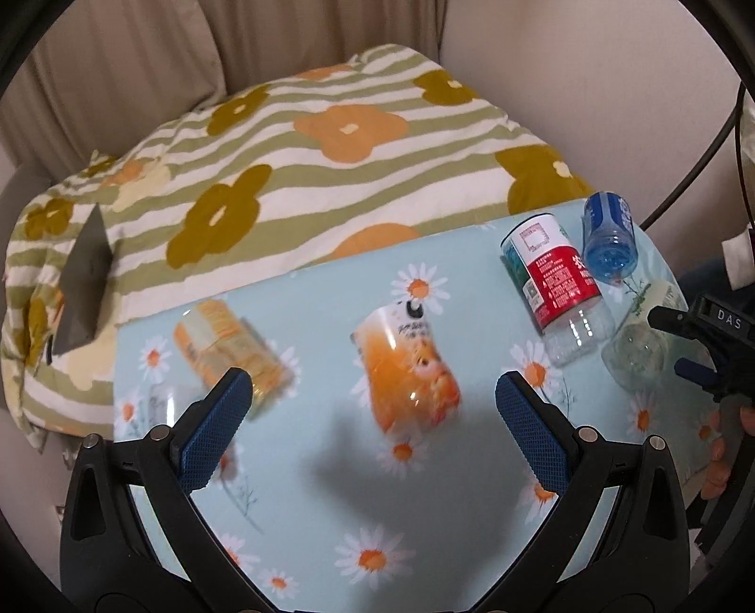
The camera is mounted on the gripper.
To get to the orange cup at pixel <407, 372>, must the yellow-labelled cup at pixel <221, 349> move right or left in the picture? right
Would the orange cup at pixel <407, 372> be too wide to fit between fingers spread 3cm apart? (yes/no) yes
